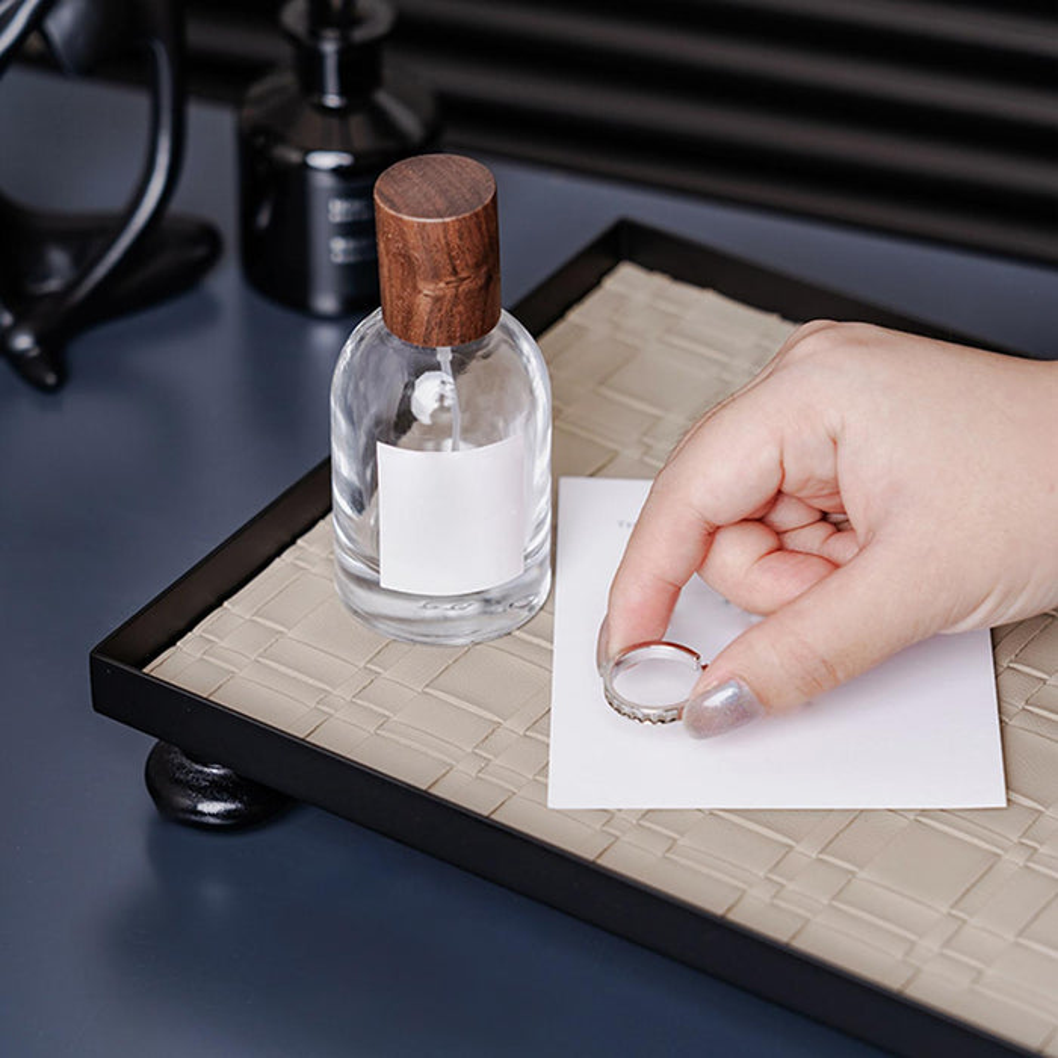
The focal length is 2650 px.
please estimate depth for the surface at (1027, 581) About 556mm.
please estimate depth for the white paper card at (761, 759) About 556mm.
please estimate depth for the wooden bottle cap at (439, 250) About 536mm.
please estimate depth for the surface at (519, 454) About 571mm.
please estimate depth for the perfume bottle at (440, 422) About 575mm.
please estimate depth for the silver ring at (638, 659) About 578mm.
